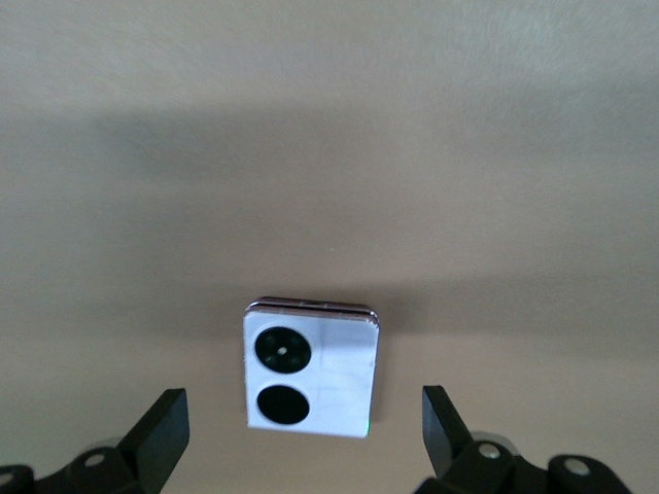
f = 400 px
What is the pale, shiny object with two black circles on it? It looks like a folded flip phone with two round black camera lenses.
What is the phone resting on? a plain beige surface
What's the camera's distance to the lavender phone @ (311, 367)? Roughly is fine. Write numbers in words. twenty-three centimetres
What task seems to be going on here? The gripper seems to be getting into position to pick up a folded phone.
